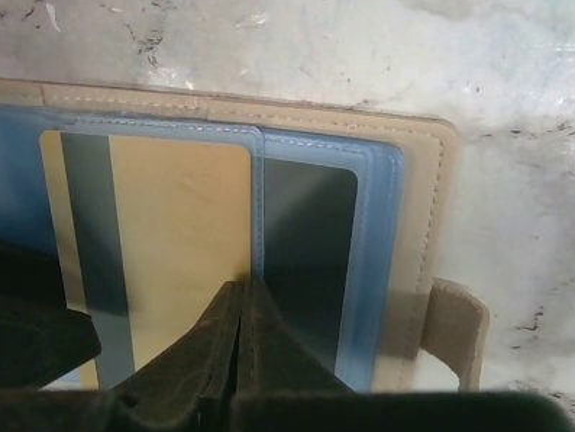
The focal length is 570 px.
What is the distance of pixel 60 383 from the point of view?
0.588ft

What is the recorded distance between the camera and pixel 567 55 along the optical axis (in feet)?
0.388

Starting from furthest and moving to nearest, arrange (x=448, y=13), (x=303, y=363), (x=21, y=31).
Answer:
(x=21, y=31) > (x=448, y=13) > (x=303, y=363)

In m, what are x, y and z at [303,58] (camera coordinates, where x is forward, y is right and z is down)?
(0.129, 0.004, -0.036)

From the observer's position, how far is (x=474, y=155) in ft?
0.429

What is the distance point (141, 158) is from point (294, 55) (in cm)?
4.5

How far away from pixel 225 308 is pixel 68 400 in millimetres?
87

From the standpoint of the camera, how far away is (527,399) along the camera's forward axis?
0.034m

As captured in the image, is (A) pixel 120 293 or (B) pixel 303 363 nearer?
(B) pixel 303 363

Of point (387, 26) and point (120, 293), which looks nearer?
point (387, 26)

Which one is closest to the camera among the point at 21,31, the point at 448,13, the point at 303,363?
the point at 303,363

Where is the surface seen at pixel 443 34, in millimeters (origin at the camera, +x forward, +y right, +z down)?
(121, 33, -38)

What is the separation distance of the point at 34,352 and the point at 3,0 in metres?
0.087

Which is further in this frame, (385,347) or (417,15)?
(385,347)

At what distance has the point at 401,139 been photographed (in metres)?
0.131

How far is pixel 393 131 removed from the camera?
13.0 cm

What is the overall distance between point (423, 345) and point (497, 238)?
34 mm

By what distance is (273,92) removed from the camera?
13.4 centimetres

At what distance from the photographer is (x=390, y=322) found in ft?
0.484

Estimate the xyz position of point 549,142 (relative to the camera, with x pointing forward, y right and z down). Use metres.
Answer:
(0.126, 0.058, -0.016)

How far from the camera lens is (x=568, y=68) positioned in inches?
4.70

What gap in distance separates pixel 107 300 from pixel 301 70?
0.275 ft

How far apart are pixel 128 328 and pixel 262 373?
0.089m
